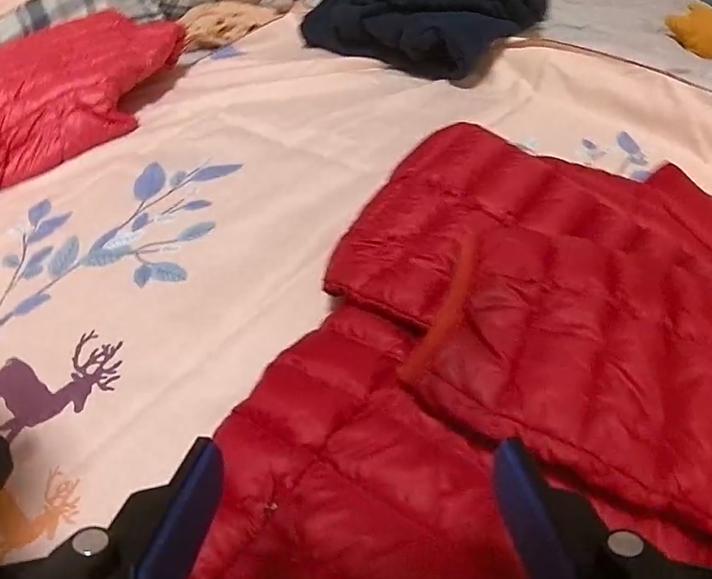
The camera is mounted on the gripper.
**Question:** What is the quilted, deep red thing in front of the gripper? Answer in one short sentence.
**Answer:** It is a puffy padded garment, such as a jacket.

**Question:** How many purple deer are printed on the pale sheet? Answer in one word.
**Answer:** One

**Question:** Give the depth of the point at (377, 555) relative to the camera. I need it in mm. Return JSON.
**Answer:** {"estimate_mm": 161}

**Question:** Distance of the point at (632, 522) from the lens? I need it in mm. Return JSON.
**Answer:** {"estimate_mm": 159}

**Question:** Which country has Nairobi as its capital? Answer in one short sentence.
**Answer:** Nairobi is the capital of Kenya.

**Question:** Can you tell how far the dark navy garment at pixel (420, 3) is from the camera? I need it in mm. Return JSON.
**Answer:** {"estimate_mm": 505}

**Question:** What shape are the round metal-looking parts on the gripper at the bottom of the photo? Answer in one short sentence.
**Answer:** They look like small round discs.

